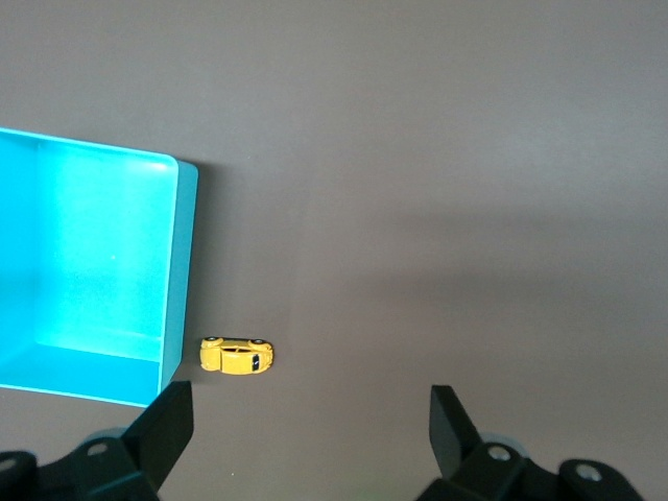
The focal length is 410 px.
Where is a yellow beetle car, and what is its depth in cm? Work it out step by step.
Pixel: (240, 357)
Edge pixels: (200, 354), (273, 358)
Span in pixels = √((273 − 200)² + (358 − 354)²) = 73 px
Actual span ≈ 10.5 cm
Distance from the camera = focal length × actual span ÷ span in pixels = 410 × 10.5 ÷ 73 = 59.0 cm
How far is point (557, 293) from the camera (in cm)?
59.6
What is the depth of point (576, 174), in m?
0.563
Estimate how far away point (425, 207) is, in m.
0.570
